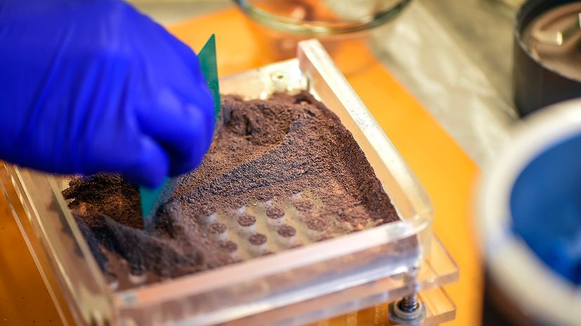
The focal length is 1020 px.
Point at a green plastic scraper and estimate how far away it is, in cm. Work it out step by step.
Location: (167, 184)
Edge pixels: (146, 228), (215, 36)
Apparent size = √((215 − 146)² + (228 − 36)²) = 204 px
True size ≈ 9.5 cm
Distance = focal length × true size / apparent size = 1020 × 9.5 / 204 = 47.5 cm
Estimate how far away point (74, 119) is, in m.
0.429
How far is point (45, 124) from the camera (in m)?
0.432
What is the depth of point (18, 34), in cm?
44.8
